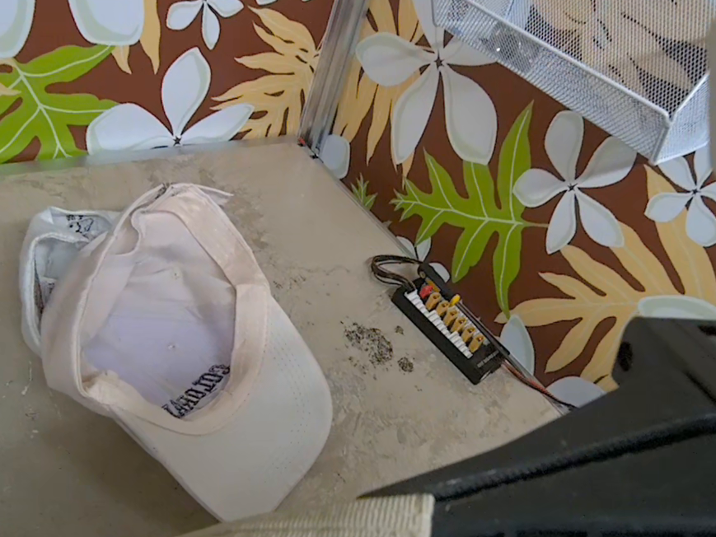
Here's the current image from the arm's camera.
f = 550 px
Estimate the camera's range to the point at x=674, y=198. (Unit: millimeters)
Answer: 567 mm.
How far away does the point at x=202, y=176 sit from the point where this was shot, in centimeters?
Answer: It's 70.6 cm away.
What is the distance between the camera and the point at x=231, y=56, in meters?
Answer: The camera is 0.746 m from the point at x=231, y=56.
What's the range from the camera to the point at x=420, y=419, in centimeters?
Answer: I'd say 54.1 cm.
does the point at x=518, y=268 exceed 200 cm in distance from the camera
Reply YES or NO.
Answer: NO.
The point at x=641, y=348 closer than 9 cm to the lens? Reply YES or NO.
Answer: NO.
